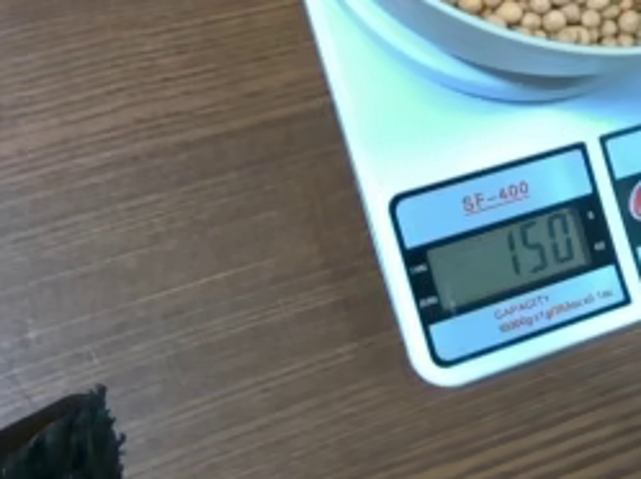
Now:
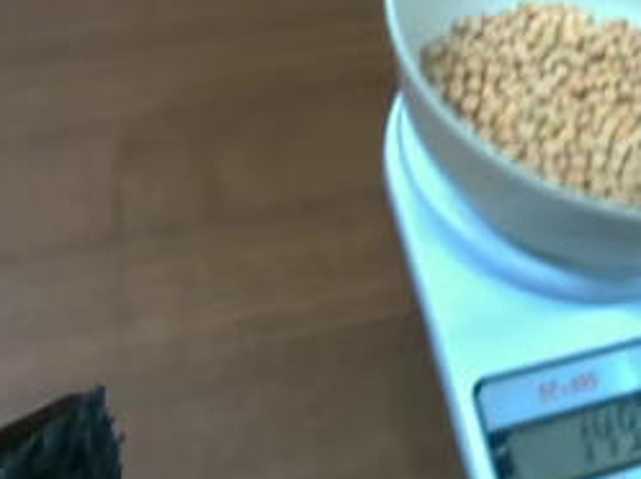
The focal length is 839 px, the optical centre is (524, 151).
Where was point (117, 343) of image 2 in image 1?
out of view
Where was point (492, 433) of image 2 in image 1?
[411, 252]
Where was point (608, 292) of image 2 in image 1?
[544, 94]
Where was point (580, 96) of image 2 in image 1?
out of view
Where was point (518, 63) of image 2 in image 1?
out of view
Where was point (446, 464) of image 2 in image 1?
[366, 273]
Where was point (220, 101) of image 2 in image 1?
out of view
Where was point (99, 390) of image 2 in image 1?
out of view
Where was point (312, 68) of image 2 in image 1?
out of view
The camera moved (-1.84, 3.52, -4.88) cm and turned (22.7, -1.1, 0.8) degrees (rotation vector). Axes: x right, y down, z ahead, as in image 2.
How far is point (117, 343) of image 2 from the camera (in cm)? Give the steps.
In image 1: out of view, so can't triangulate
Estimated depth ≈ 28.7 cm
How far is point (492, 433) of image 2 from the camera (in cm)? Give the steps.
In image 1: (411, 252)
Lens distortion: small
With the camera's turn undone = (411, 252) rotated by (-22.7, 1.1, -0.8) degrees = (417, 628)
Shift in y = 628 - 433 = 195 px
Pixels from centre = 628 - 151 = 477 px
Depth = (focal length · move down - pixels from centre · move ahead) / shift = (839 · 3.52 - 477 · (-4.88)) / 195 = (2953.28 - (-2327.76)) / 195 = 5281.04 / 195 = 27.1 cm
